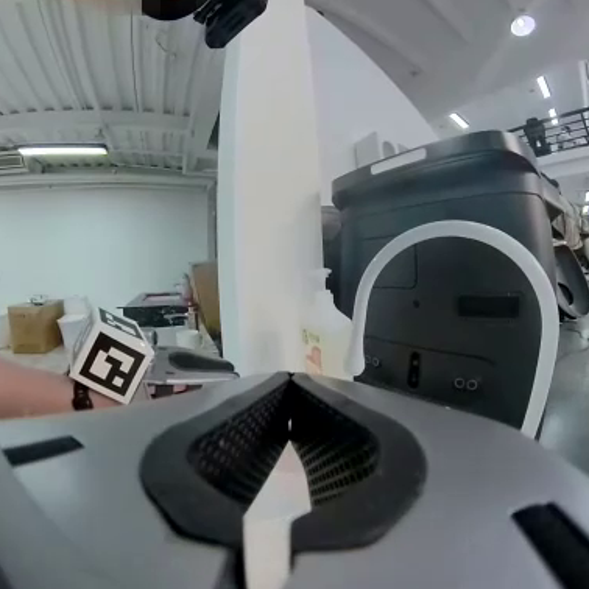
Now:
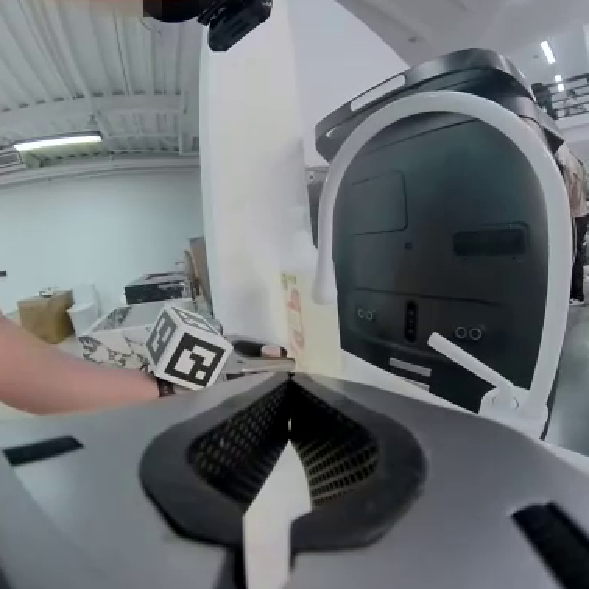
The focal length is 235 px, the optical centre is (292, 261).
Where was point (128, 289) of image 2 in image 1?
[126, 309]
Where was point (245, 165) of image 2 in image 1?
[267, 218]
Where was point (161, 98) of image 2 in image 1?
[169, 118]
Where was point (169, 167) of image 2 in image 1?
[171, 185]
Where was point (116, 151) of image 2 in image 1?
[119, 165]
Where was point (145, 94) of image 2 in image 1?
[154, 112]
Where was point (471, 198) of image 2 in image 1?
[475, 267]
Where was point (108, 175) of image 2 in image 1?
[110, 188]
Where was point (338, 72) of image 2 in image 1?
[345, 107]
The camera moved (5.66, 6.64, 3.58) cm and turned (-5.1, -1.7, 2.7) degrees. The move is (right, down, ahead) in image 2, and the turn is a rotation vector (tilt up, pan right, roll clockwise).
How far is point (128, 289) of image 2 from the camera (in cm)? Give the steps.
Same point in image 1: (126, 309)
Lens distortion: too large to triangulate
Depth by eye ≈ 136.7 cm
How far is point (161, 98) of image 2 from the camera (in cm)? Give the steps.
Same point in image 1: (169, 118)
Lens distortion: too large to triangulate
Depth by eye ≈ 215.6 cm
